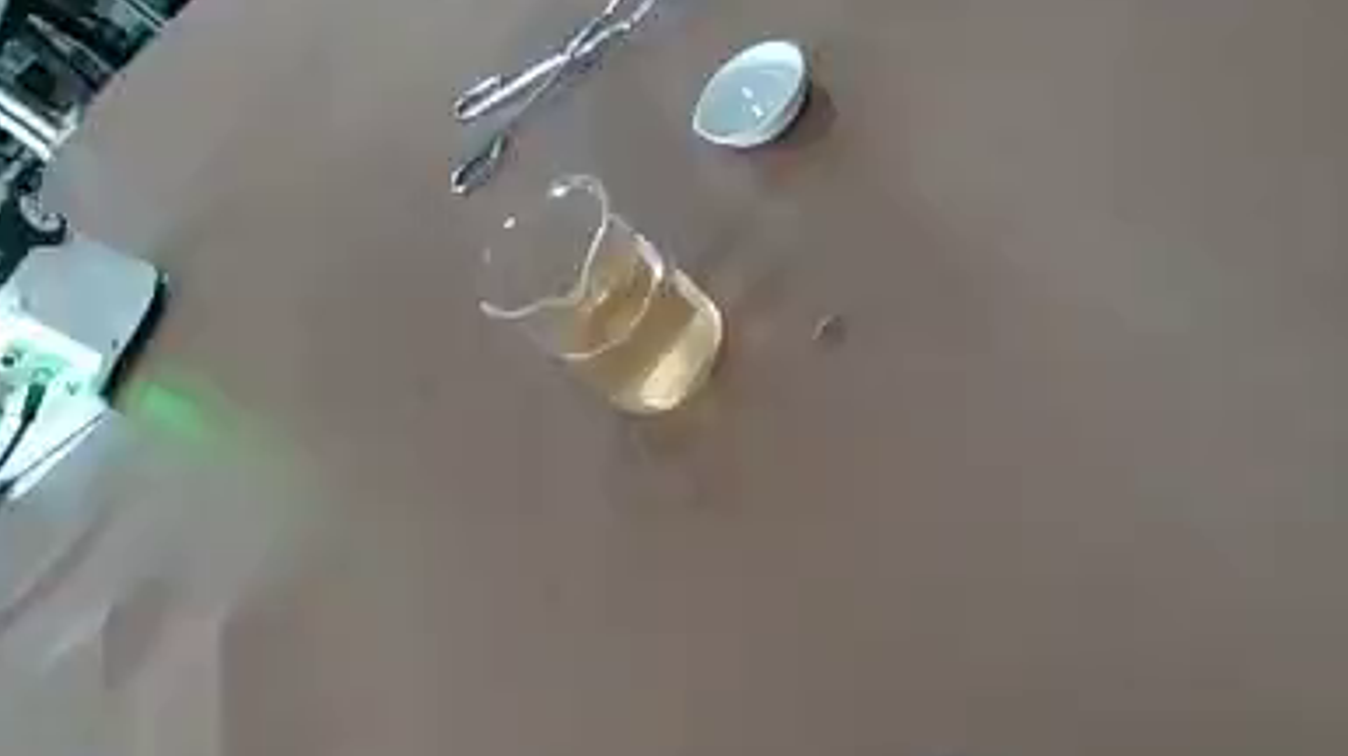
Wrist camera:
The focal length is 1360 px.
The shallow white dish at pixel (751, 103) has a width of 2.6 inches.
